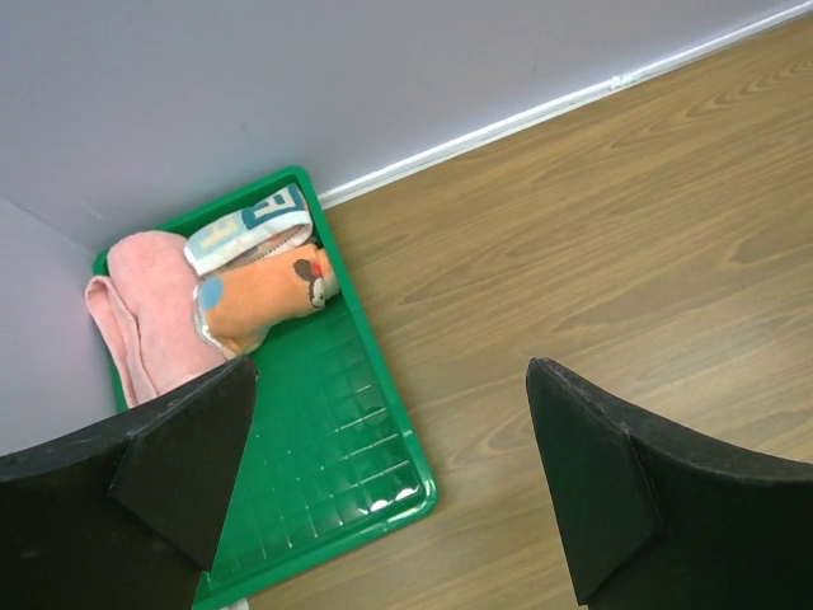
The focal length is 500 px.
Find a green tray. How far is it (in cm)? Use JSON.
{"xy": [334, 475], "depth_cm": 46.7}
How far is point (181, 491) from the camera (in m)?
0.103
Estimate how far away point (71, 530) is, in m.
0.070
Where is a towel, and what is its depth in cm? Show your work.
Location: (140, 305)
Edges: (101, 333), (189, 297)
Size in the image = √((189 − 101)² + (333 − 297)²) = 95 px
Actual size ≈ 9.3 cm
Distance from the camera = focal length × actual size ÷ size in the image = 500 × 9.3 ÷ 95 = 48.9 cm
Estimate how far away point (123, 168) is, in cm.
45.4
